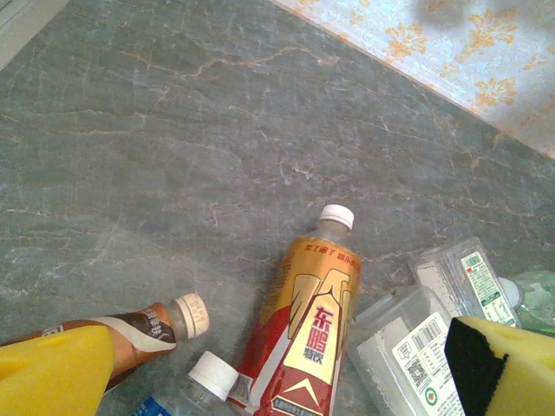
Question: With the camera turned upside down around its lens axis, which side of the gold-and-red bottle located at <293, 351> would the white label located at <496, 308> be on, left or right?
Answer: left

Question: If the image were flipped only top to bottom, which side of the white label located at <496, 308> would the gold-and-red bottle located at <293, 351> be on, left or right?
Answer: left

